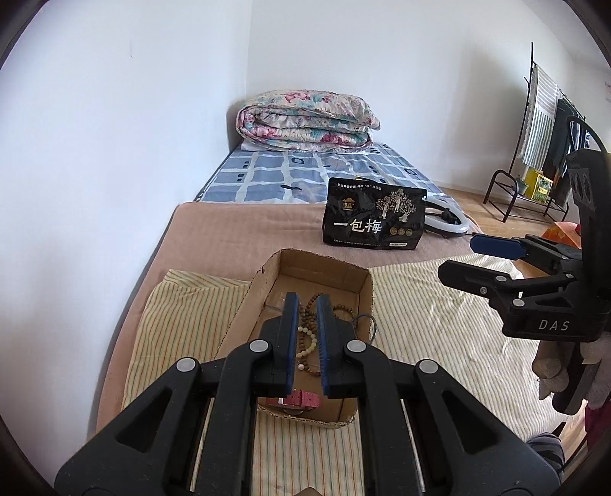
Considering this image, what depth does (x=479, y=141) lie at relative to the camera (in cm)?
158.3

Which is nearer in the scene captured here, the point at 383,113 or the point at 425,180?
the point at 425,180

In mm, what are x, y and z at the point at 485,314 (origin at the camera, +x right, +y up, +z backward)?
(380, -157, -377)

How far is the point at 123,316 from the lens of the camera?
1.066 feet

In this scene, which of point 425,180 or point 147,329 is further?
point 425,180

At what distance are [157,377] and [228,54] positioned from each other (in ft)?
3.96

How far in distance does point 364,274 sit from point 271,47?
1.57 m

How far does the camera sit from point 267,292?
1.284 ft

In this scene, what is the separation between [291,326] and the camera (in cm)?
9.1

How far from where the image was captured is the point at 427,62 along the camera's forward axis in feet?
3.98

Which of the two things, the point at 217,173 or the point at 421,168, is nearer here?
the point at 217,173

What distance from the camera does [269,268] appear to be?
1.270ft

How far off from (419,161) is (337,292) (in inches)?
69.19

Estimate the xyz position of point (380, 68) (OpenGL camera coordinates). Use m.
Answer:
(0.520, 1.211, -1.272)

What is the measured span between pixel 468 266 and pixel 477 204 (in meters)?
2.13

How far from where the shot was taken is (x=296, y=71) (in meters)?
1.28

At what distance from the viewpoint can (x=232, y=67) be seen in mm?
907

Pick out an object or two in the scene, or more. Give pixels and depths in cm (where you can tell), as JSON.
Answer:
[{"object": "black snack bag", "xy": [374, 216], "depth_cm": 51.1}, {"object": "open cardboard box", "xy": [361, 284], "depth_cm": 40.3}, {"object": "clothes rack", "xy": [542, 126]}, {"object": "small pearl", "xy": [301, 366], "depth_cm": 29.4}, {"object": "cream bead bracelet", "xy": [309, 340]}, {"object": "folded floral quilt", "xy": [306, 120], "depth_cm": 108.0}]
